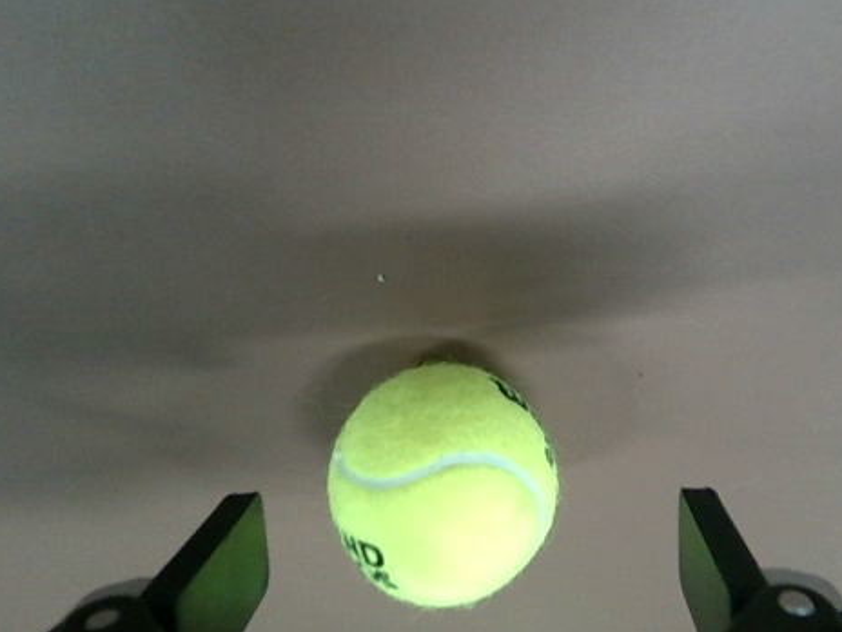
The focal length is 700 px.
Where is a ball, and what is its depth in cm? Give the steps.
Position in the image: (445, 487)
Endpoints: (375, 386), (506, 583)
Size in pixels = sqrt((506 - 375)^2 + (583 - 386)^2) = 237 px
Physical size: about 6.4 cm
Depth = focal length * physical size / size in pixels = 700 * 6.4 / 237 = 18.9 cm
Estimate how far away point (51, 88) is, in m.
0.168
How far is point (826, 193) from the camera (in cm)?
19.8
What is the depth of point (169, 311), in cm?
20.6
